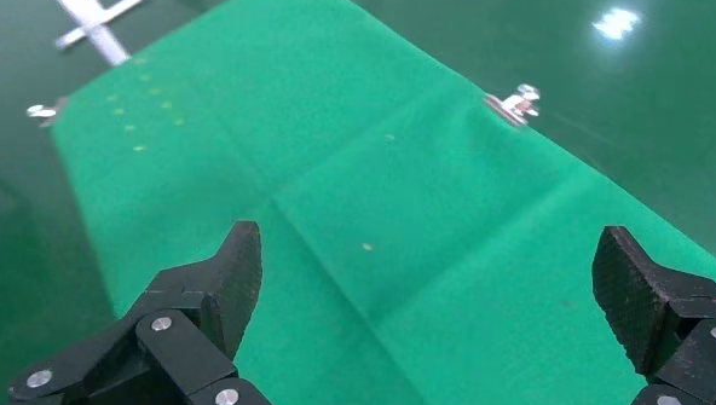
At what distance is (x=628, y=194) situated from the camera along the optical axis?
550 millimetres

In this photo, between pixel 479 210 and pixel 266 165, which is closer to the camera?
pixel 479 210

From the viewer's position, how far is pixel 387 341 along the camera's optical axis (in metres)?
0.56

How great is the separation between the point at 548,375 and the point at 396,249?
0.22 m

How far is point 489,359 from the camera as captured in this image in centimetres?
51.4

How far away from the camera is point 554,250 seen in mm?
544

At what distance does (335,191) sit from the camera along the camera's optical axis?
701 mm

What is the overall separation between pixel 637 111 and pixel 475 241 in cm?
25.2

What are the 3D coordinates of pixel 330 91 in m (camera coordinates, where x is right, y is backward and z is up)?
(-0.039, -0.808, 0.168)

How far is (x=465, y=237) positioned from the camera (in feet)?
1.94

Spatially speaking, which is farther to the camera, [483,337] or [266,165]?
[266,165]

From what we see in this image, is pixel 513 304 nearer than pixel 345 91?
Yes

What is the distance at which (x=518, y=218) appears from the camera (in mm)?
580

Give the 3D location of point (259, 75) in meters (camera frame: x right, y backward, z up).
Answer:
(-0.161, -0.890, 0.210)

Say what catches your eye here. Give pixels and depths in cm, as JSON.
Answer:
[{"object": "metal clip", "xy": [517, 104], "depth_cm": 67.8}]

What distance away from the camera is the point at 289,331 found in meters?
0.61

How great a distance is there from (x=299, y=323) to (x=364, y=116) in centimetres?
30.7

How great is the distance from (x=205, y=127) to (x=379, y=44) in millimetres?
309
